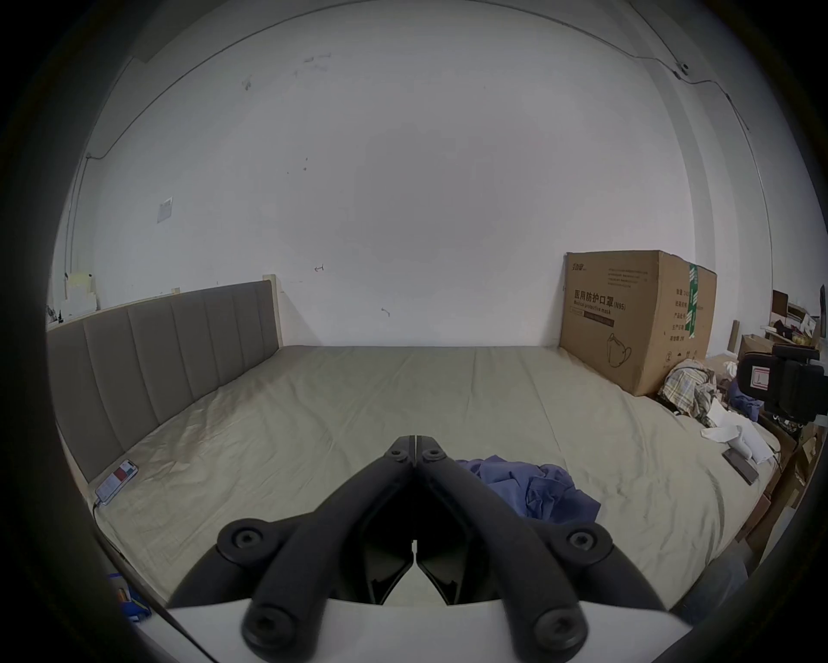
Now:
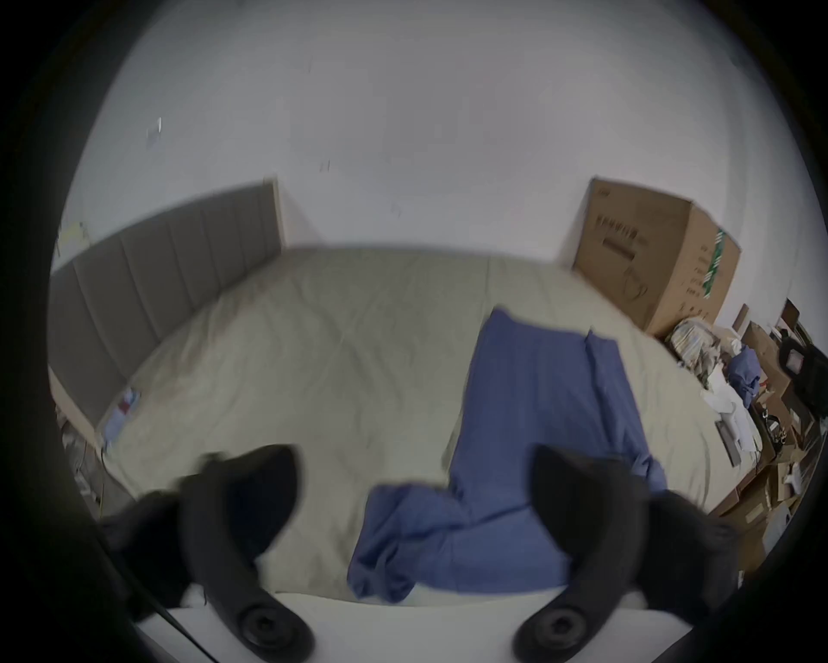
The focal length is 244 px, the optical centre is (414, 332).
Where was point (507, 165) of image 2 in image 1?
[485, 259]
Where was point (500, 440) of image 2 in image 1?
hidden
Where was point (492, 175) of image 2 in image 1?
[472, 271]
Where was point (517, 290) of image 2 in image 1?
[503, 381]
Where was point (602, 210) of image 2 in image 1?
[578, 285]
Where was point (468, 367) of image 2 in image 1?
hidden
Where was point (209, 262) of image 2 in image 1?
[209, 354]
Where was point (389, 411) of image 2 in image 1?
hidden
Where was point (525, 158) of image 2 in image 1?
[500, 250]
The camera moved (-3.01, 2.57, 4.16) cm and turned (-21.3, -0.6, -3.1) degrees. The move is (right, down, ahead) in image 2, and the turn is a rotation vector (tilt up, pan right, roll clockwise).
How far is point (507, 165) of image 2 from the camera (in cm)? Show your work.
In image 1: (485, 259)
Lens distortion: too large to triangulate
Depth ~ 85.5 cm
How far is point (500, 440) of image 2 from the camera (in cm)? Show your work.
In image 1: hidden, so can't triangulate
Depth ~ 31.7 cm
